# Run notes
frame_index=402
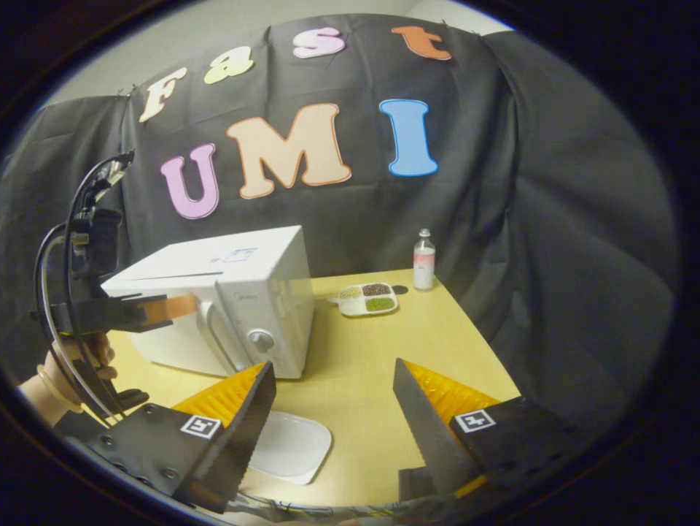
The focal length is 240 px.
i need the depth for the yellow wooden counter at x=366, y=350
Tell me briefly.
About 445 millimeters.
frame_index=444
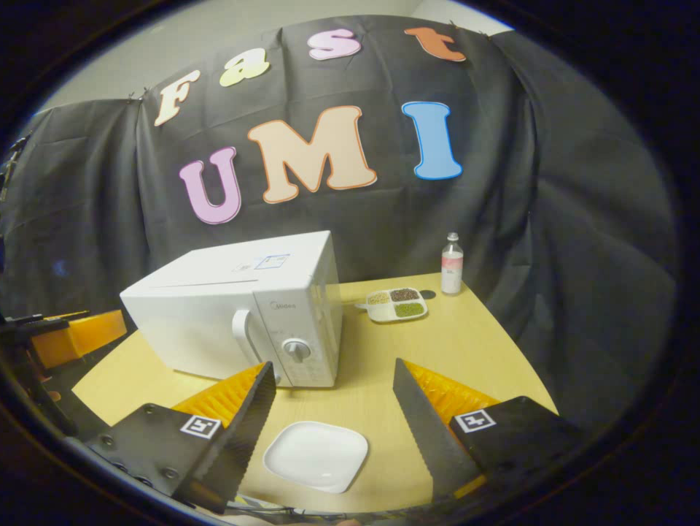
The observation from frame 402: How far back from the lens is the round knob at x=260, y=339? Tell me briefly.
312 millimeters, roughly.
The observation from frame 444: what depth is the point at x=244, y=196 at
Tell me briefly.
Around 683 millimeters.
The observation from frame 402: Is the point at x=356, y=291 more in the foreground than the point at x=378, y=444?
no
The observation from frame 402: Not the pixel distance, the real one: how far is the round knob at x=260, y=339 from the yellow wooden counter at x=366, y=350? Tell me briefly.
Around 226 millimeters.
